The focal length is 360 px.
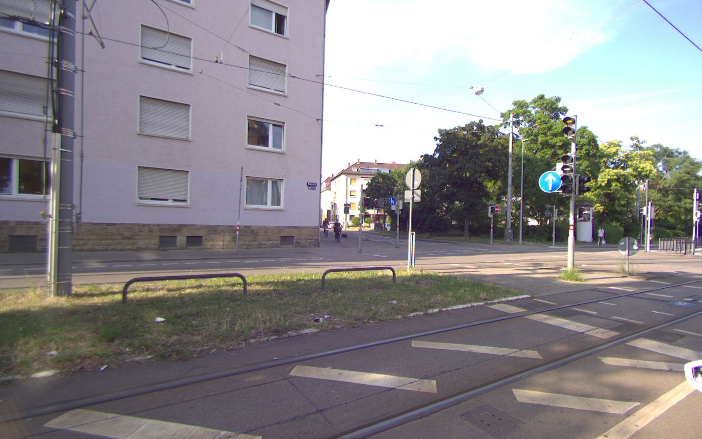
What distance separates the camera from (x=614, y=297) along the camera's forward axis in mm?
7693

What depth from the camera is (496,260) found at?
1471 cm

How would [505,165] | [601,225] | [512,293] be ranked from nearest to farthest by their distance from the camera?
[512,293]
[505,165]
[601,225]

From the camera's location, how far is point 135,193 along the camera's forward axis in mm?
15245

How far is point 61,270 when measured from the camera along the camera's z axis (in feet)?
21.0

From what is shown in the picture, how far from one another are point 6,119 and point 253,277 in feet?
40.1

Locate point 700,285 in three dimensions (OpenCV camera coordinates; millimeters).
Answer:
(9091, 1607, 9430)

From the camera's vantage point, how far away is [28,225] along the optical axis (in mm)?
13327

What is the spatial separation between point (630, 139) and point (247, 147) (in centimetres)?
4502

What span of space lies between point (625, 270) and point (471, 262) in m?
4.71

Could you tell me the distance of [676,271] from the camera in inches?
475

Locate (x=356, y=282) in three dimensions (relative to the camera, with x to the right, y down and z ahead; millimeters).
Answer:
(58, 1255, 7723)

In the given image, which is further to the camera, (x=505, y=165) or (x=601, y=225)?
(x=601, y=225)

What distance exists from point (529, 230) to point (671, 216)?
35.9 meters

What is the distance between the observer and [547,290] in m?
8.07

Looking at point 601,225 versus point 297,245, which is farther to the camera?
point 601,225

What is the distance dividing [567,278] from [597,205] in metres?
40.5

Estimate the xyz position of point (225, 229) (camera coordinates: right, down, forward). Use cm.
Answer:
(-613, 32, 1723)

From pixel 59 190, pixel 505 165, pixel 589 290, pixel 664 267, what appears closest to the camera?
pixel 59 190

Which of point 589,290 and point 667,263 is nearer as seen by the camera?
point 589,290

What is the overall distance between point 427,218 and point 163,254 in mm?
32470

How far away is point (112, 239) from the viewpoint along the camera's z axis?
580 inches

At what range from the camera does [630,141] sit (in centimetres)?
4215
